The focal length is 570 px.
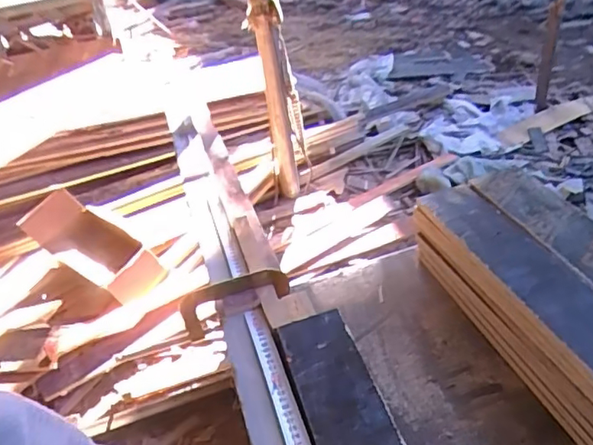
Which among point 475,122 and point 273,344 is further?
point 475,122

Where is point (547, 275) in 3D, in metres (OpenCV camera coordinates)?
(0.286, 0.060, 0.625)

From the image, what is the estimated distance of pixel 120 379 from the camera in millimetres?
1661

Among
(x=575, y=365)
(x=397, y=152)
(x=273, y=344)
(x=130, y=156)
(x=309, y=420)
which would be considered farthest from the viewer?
(x=397, y=152)

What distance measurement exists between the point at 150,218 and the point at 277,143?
57.1 cm

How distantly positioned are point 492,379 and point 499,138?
2.101 meters

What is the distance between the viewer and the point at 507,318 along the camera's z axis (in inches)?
25.85

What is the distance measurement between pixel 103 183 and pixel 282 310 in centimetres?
167.8

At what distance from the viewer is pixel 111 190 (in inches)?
87.74

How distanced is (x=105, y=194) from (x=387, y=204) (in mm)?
1094

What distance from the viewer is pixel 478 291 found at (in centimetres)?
70.4

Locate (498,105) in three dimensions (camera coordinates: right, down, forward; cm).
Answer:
(100.9, -58.1, 276.3)

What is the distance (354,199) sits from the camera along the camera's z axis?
2306 mm

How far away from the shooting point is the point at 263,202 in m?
2.250

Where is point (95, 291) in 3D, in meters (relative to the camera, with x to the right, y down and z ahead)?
(-0.629, 0.218, 1.821)

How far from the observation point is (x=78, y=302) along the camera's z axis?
5.928 feet

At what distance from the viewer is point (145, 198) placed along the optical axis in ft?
6.790

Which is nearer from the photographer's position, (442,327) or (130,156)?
(442,327)

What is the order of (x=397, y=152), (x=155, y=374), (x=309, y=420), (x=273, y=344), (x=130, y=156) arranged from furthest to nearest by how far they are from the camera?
(x=397, y=152)
(x=130, y=156)
(x=155, y=374)
(x=273, y=344)
(x=309, y=420)

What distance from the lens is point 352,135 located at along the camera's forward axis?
2.510m

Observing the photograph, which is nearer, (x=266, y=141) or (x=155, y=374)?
(x=155, y=374)

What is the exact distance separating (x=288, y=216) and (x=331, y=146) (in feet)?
1.168

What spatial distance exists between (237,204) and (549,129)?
6.787 feet
